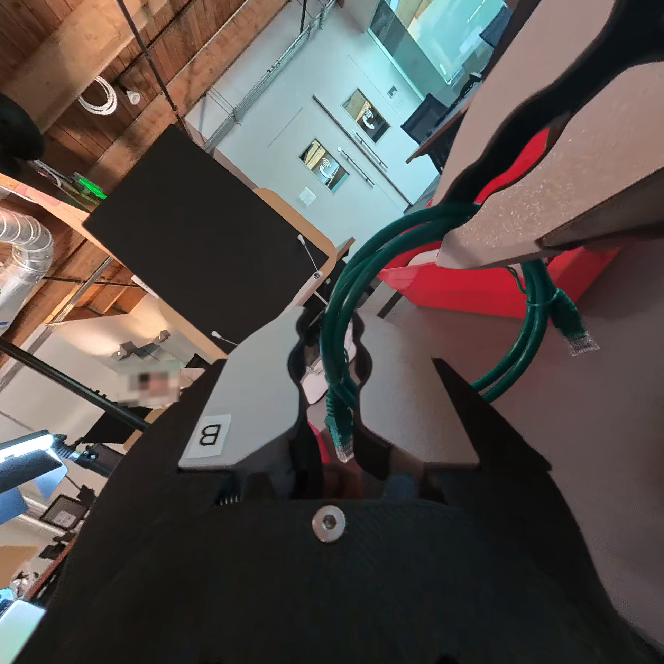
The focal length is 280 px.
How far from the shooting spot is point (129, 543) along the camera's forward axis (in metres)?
0.050

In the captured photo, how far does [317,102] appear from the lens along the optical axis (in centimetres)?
445.8

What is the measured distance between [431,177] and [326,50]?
8.429 ft

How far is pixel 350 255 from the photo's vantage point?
15.623 ft

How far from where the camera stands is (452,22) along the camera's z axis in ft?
13.645

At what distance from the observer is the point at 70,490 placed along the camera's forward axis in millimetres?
4239

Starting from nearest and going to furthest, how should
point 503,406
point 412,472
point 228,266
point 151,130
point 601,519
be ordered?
point 412,472 < point 601,519 < point 503,406 < point 228,266 < point 151,130

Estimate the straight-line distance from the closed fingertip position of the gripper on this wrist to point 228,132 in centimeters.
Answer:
531.9

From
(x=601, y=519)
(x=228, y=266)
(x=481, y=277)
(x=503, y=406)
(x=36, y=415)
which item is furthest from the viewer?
(x=36, y=415)

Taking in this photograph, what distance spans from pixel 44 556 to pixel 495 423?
2.760 m

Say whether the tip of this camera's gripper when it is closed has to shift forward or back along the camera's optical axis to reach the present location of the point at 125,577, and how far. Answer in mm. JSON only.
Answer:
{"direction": "back", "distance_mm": 100}

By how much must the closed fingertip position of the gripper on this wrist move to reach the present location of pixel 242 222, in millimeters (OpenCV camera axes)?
(-182, -212, 423)

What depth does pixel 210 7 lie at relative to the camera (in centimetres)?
318.8

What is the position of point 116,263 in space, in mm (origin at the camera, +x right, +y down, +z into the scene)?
(-3745, -1188, 4847)

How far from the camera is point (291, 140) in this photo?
175.67 inches

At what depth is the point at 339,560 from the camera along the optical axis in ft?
0.148

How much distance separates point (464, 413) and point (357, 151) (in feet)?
18.231

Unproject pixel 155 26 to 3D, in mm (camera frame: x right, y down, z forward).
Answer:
(-1783, -3084, 2809)

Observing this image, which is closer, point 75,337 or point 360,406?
point 360,406

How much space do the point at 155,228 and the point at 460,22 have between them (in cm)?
613.3

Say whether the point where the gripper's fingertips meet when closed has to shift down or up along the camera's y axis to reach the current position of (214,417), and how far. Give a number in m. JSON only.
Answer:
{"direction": "down", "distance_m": 0.032}

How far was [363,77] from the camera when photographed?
4.563m

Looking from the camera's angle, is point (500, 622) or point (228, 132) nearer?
point (500, 622)

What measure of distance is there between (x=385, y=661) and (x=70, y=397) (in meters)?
5.783

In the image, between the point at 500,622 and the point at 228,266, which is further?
the point at 228,266

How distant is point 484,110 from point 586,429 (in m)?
0.196

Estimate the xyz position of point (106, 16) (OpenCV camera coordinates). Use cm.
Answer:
(-183.3, -256.6, 226.3)
